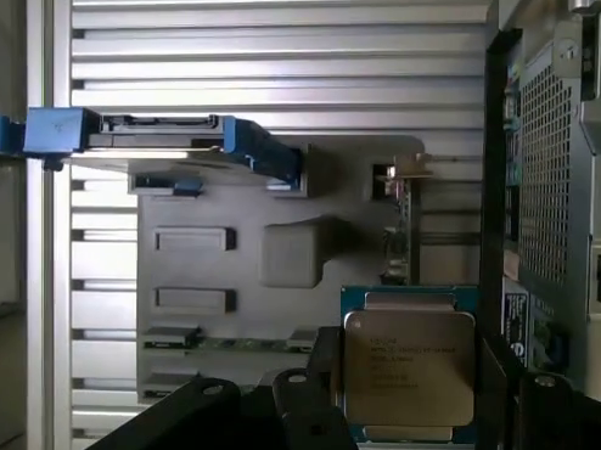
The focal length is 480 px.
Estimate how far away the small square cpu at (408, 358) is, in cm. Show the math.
Actual size: about 4.4 cm
Edge pixels: (407, 439), (409, 287)
Size in pixels = sqrt((409 - 407)^2 + (439 - 287)^2) = 152 px
Distance = focal length * actual size / size in pixels = 480 * 4.4 / 152 = 13.9 cm
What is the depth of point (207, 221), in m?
0.365
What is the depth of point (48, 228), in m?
0.384
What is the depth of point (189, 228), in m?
0.359
